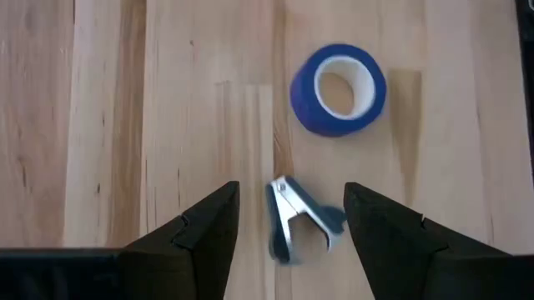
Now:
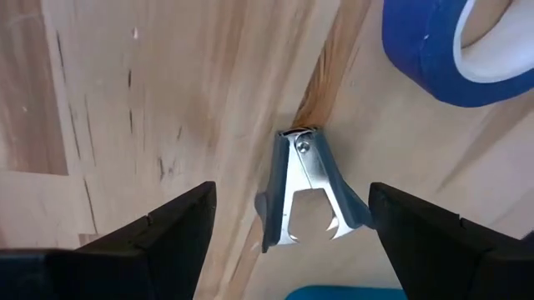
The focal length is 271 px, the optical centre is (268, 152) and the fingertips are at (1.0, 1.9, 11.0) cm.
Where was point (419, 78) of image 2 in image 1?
[324, 131]
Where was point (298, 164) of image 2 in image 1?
[283, 200]
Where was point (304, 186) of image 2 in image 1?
[292, 214]
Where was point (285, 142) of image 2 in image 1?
[270, 187]
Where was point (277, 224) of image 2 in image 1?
[283, 244]
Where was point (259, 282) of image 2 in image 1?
out of view
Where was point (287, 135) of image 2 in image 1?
[270, 183]
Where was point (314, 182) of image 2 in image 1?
[297, 209]
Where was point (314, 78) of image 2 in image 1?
[275, 151]
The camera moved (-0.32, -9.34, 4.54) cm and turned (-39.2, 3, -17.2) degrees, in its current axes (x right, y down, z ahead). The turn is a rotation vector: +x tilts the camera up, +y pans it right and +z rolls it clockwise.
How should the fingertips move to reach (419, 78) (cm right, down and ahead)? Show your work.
In image 1: (324, 131)
Lens distortion: small
With the camera's turn undone = (324, 131) rotated by (39.2, -3, 17.2) degrees = (365, -75)
Parallax in y = -75 - 78 = -153 px
Pixels from centre = -75 - 152 = -227 px
Depth = (focal length * move down - pixels from centre * move ahead) / parallax = (271 * (-9.34) - (-227) * 4.54) / (-153) = (-2531.14 - (-1030.58)) / (-153) = -1500.56 / (-153) = 9.8 cm
Right of the camera = (x - centre x) * depth / focal length = (419 - 268) * 9.8 / 271 = 5.5 cm
Down from the camera = (y - centre y) * depth / focal length = (78 - 152) * 9.8 / 271 = -2.7 cm
From the fingertips = (right, down, depth) - fingertips = (5.5, -2.7, 9.8) - (1.0, 1.9, 11.0) = (4.5, -4.6, -1.2) cm
Between the fingers? no
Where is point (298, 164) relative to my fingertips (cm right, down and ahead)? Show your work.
In image 1: (283, 200)
Lens distortion: small
With the camera's turn undone = (283, 200) rotated by (39.2, -3, 17.2) degrees = (284, 5)
Parallax in y = 5 - 164 = -159 px
Pixels from centre = 5 - 152 = -147 px
Depth = (focal length * move down - pixels from centre * move ahead) / parallax = (271 * (-9.34) - (-147) * 4.54) / (-159) = (-2531.14 - (-667.38)) / (-159) = -1863.76 / (-159) = 11.7 cm
Right of the camera = (x - centre x) * depth / focal length = (298 - 268) * 11.7 / 271 = 1.3 cm
Down from the camera = (y - centre y) * depth / focal length = (164 - 152) * 11.7 / 271 = 0.5 cm
From the fingertips = (right, down, depth) - fingertips = (1.3, 0.5, 11.7) - (1.0, 1.9, 11.0) = (0.3, -1.4, 0.7) cm
Between the fingers? maybe
